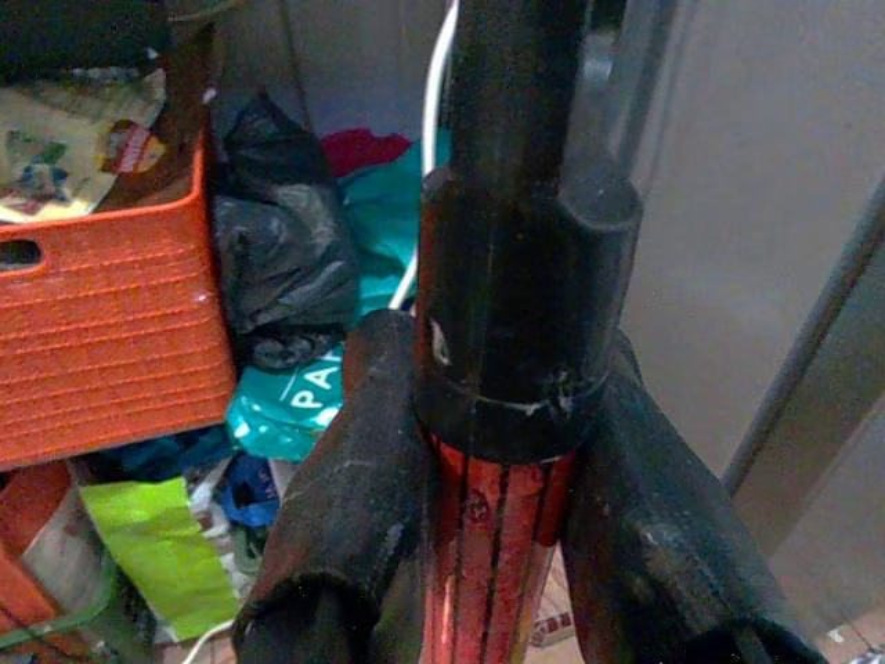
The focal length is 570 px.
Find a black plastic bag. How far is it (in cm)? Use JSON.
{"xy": [284, 255], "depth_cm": 42.3}
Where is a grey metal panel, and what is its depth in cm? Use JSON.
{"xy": [747, 235], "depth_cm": 39.1}
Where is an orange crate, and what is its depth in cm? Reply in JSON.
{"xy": [104, 347], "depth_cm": 38.7}
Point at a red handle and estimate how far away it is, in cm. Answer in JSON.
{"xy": [487, 555], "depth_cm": 7.7}
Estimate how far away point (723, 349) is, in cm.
43.1
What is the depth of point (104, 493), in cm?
53.9
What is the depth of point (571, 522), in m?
0.07
